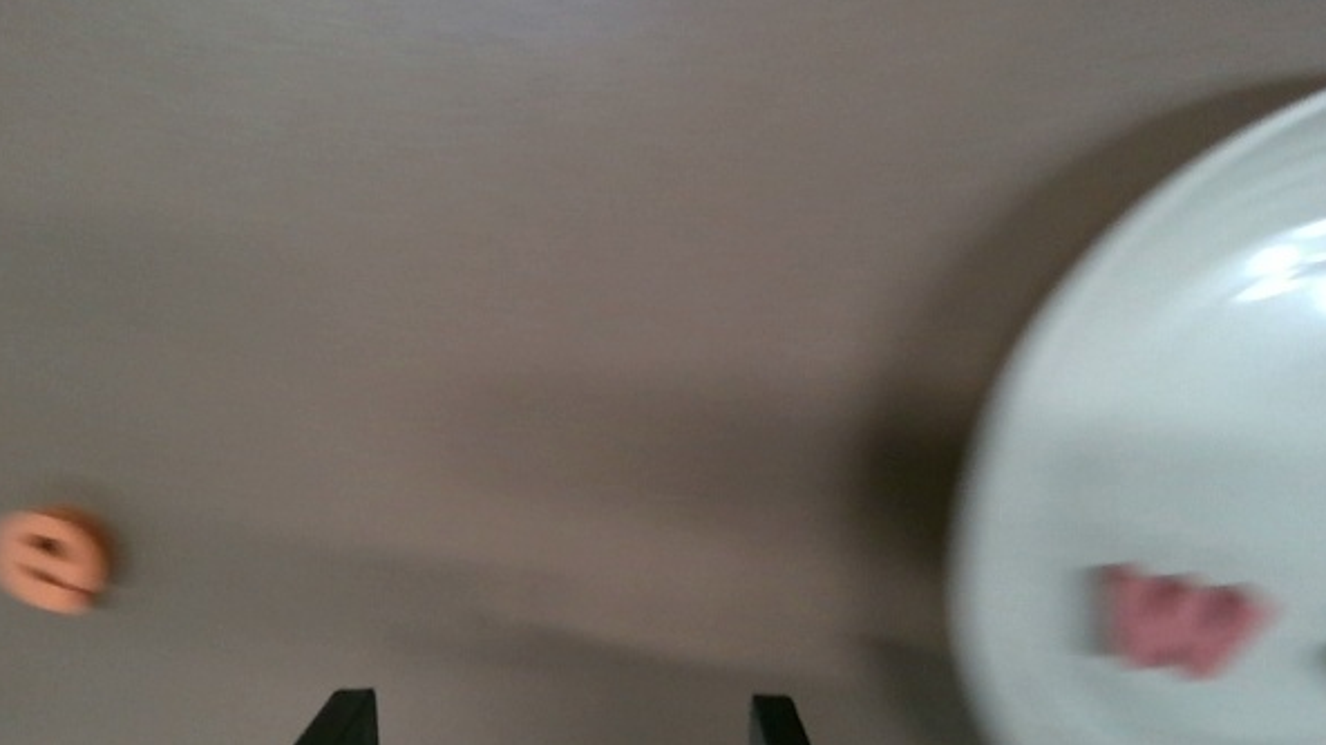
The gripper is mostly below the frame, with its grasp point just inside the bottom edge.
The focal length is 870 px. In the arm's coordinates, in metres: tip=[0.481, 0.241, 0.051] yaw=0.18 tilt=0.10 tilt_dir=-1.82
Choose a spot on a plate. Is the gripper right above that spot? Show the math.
Plate: at (1159, 430)
Where the gripper would land: (589, 604)
Offset right in the picture ≈ 0.134 m
Offset up in the picture ≈ 0.047 m
Picture right, in the arm's axes = (cos(yaw), sin(yaw)) = (cos(0.18), sin(0.18)) = (0.984, 0.179)
Picture up, in the arm's axes = (-sin(yaw), cos(yaw)) = (-0.179, 0.984)
Move = offset right × picture right + offset up × picture up = 0.134 × (0.984, 0.179) + 0.047 × (-0.179, 0.984) = (0.123, 0.070) m
Target = tip + move = (0.481, 0.241) + (0.123, 0.070) = (0.604, 0.311) m
Length of the move = √(0.123² + 0.070²) = 0.142 m
Lined up (within 0.02 m)? 0.142 ≥ 0.02, so no
